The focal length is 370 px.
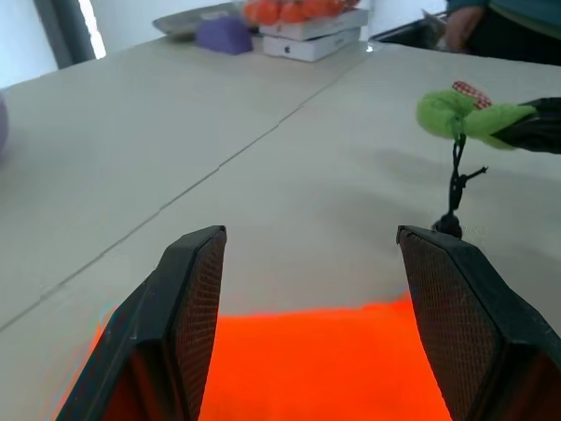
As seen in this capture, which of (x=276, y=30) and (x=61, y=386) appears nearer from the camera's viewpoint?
(x=61, y=386)

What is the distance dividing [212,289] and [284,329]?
10.5 cm

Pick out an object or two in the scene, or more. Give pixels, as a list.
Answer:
- person (513, 20)
- orange fabric (316, 368)

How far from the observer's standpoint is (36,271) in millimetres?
232

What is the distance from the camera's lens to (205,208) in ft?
0.919

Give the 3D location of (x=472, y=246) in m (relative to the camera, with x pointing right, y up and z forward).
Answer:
(0.041, -0.008, 0.078)

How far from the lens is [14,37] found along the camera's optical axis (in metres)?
0.813

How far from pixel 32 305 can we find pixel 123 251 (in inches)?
2.32

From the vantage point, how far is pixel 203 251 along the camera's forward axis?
0.080 m

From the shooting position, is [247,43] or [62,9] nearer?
[247,43]

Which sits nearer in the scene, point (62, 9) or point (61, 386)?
point (61, 386)

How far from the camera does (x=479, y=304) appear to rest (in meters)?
0.065

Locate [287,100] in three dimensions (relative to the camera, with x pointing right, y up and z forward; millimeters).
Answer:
(8, 134, 449)

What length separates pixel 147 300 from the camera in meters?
0.066

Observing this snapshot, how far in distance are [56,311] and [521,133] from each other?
0.965 ft

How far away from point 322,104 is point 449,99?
208mm

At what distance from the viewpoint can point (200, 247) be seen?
81 millimetres

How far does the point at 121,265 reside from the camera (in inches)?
9.23
